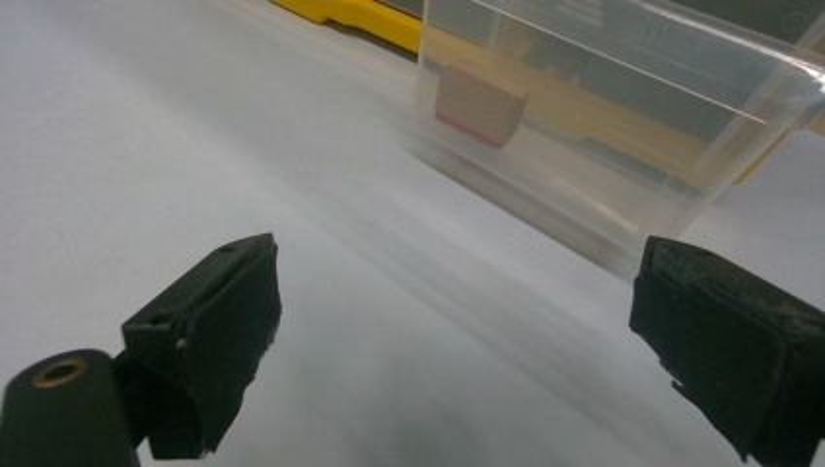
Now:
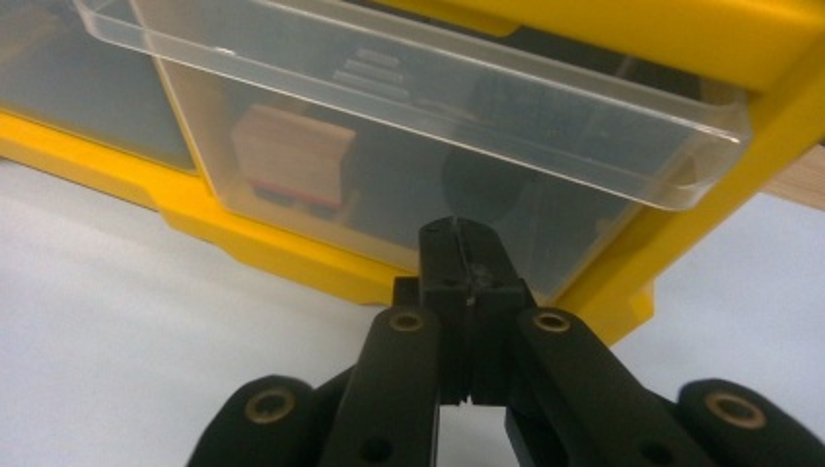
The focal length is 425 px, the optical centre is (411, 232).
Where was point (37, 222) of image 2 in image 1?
[380, 67]
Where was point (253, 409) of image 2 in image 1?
on the gripper
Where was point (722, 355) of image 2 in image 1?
out of view
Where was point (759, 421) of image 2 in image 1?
on the gripper
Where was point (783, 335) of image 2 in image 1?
out of view
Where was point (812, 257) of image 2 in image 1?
out of view
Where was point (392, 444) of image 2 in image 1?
on the gripper
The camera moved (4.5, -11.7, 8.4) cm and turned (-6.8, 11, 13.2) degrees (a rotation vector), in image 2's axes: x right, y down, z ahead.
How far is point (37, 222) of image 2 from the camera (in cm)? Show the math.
Same point in image 1: (380, 67)
Lens distortion: small
With the camera's turn undone = (380, 67) rotated by (6.8, -11, -13.2) degrees = (245, 20)
Shift in x = 245 − 37 = 208 px
Pixels from centre = 245 − 411 = -166 px
Depth = (focal length × move right − pixels from centre × move ahead) ÷ shift = (425 × 4.5 − (-166) × 8.4) ÷ 208 = (1912.5 − (-1394.4)) ÷ 208 = 3306.9 ÷ 208 = 15.9 cm
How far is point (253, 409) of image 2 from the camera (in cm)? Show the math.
Same point in image 1: it moves with the camera, so can't triangulate
Depth by eye ≈ 5.6 cm
